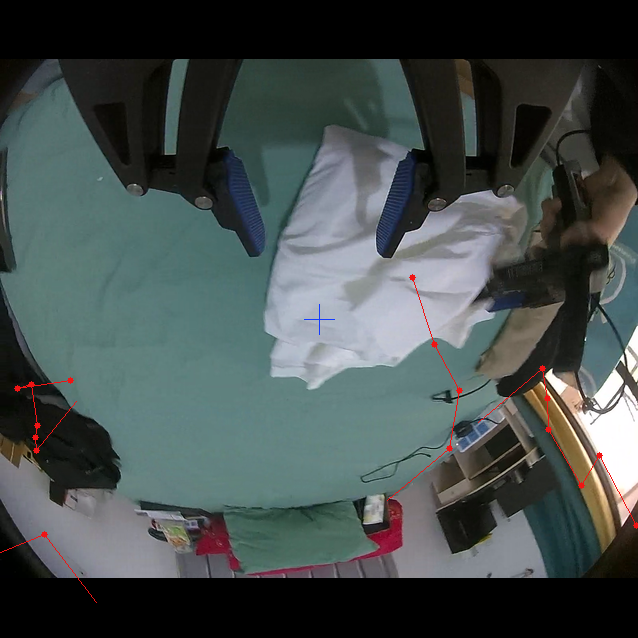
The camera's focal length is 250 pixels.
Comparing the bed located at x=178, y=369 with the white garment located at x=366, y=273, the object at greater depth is the bed.
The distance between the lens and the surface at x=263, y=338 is 24.9 cm.
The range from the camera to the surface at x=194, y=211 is 16.1 cm.
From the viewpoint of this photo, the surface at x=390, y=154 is 13.7 cm away.
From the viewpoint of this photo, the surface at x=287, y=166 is 15.9 cm away.
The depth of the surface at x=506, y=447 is 122.9 cm.
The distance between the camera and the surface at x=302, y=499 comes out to 75.0 cm.
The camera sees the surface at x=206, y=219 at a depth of 16.7 cm.
